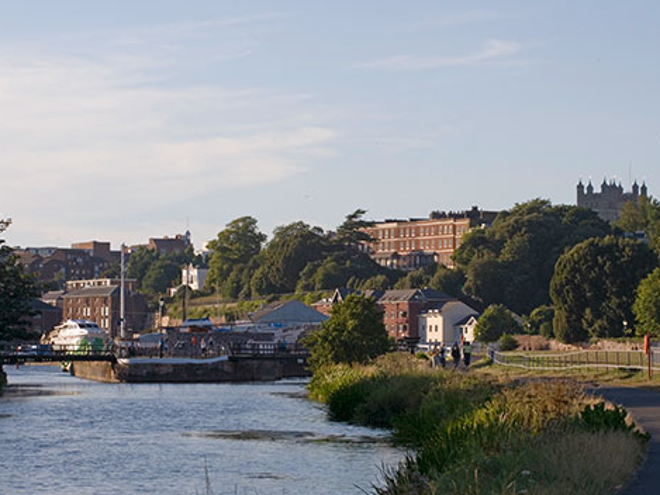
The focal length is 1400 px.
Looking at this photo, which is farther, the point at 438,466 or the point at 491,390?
the point at 491,390

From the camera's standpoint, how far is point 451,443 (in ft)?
91.3

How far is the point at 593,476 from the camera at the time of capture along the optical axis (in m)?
22.1

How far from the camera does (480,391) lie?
139 ft

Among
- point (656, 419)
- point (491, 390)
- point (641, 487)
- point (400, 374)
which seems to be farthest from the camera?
point (400, 374)

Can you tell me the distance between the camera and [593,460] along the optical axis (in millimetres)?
23282

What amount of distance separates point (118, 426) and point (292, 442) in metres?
11.6

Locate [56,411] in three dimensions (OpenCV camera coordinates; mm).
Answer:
(-12466, 7490, 64128)

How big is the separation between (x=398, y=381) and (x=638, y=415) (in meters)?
19.3

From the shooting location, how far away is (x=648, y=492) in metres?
21.1

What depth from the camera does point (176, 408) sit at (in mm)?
67786

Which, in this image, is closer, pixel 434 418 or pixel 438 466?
pixel 438 466

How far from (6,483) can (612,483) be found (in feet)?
55.9

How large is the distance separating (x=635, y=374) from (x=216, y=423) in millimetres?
18394

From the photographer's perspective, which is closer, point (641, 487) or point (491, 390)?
point (641, 487)

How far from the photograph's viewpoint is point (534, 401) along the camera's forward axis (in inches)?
1219

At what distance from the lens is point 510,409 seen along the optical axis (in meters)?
30.4

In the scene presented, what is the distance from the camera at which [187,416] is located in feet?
198

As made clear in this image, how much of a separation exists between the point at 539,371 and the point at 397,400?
20840 mm

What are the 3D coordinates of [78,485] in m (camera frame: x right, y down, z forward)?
(-5.98, 5.67, 33.36)

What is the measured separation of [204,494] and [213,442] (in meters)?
14.3

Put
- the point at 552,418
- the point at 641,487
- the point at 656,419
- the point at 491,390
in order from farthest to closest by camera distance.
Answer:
1. the point at 491,390
2. the point at 656,419
3. the point at 552,418
4. the point at 641,487

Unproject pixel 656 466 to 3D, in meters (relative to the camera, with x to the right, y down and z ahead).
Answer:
(5.77, 3.87, 24.55)
